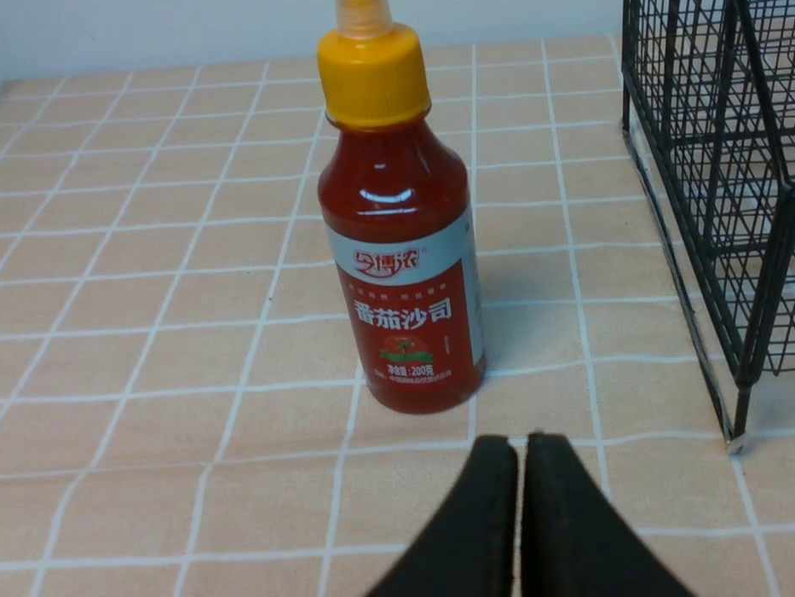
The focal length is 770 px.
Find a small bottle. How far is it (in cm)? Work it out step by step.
Pixel: (393, 180)
Edges: (321, 205), (467, 186)
Size in pixels = sqrt((467 - 321)^2 + (205 - 186)^2) = 147 px
Physical size ≈ 4.9 cm
Distance from the camera = focal length * physical size / size in pixels = 770 * 4.9 / 147 = 25.7 cm
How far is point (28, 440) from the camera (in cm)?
31.0
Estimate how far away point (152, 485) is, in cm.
29.0
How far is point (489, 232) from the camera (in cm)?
40.0
